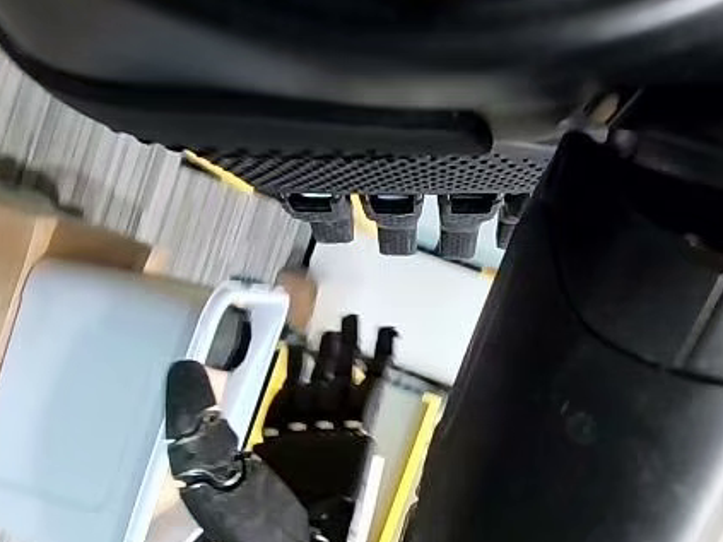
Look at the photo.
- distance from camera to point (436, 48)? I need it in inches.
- About 1.8 in
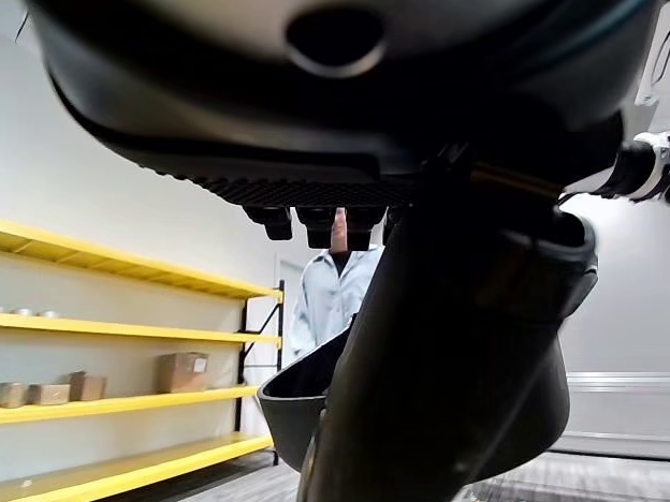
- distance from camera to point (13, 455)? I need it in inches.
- About 54.4 in
